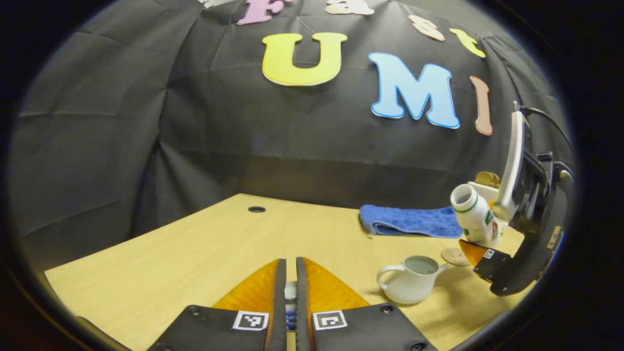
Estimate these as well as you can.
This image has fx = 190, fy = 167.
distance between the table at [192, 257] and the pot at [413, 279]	37.0 cm
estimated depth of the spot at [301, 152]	72.5 cm
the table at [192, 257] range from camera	27.6 cm
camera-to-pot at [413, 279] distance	20.1 cm
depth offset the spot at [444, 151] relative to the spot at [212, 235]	26.3 cm
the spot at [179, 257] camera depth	26.0 cm
